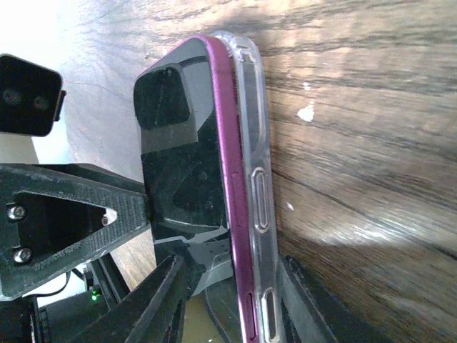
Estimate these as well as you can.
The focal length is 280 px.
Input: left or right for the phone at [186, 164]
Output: Left
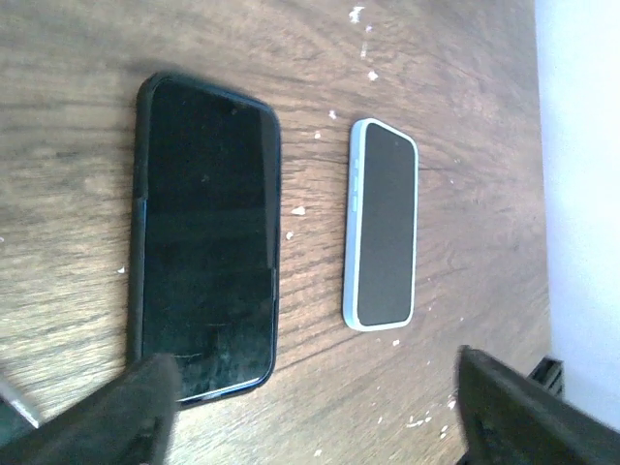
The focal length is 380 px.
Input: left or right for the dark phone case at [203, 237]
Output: Left
